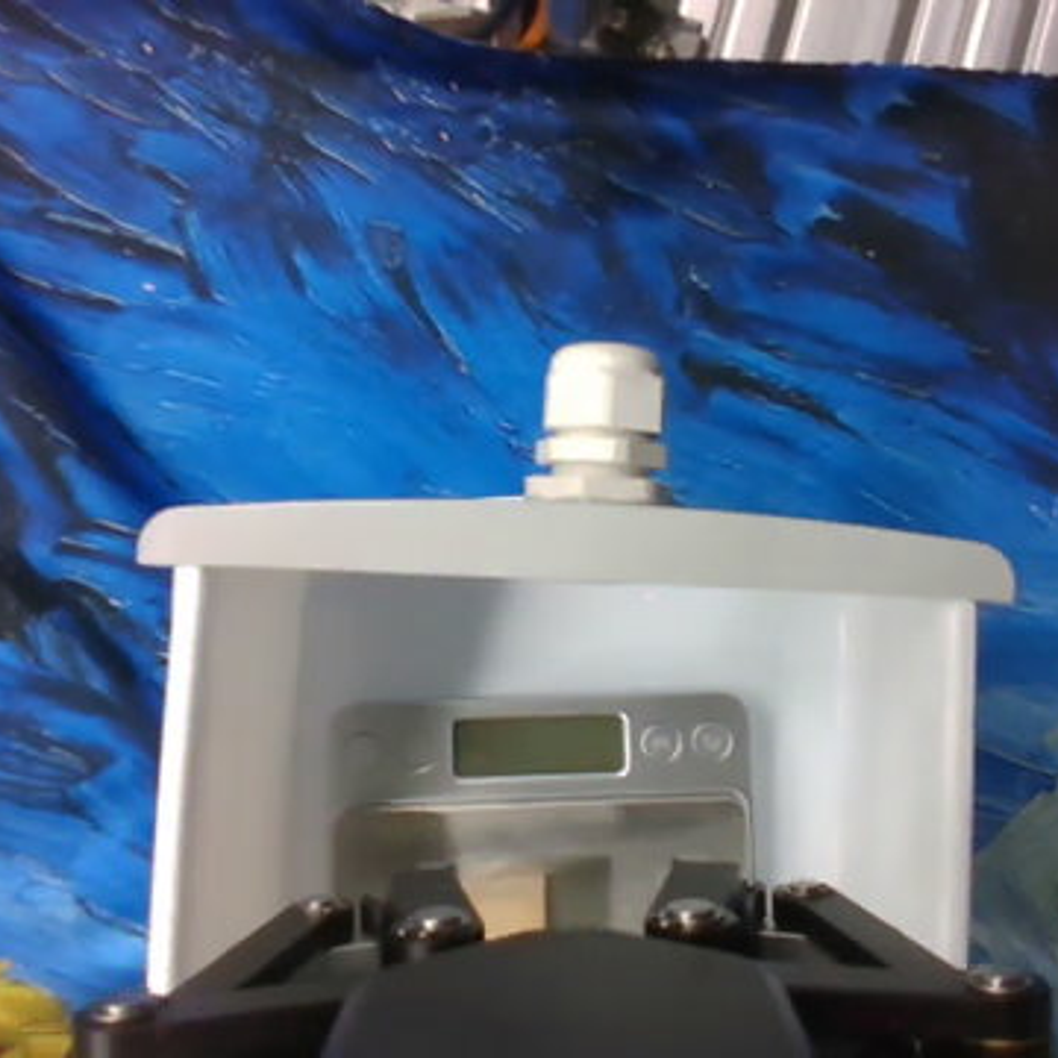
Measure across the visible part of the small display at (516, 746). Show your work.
True size ≈ 4.2 cm
Edge pixels: (454, 746), (624, 746)
Size in the image = 624 - 454 = 170 px
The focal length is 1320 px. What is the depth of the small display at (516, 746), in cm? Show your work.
Distance = focal length · true size / size in the image = 1320 · 4.2 / 170 = 32.6 cm
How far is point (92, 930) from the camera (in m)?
0.434
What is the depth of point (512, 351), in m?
0.444
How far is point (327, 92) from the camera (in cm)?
44.6
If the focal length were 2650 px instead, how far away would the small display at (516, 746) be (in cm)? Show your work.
Distance = focal length · true size / size in the image = 2650 · 4.2 / 170 = 65.5 cm
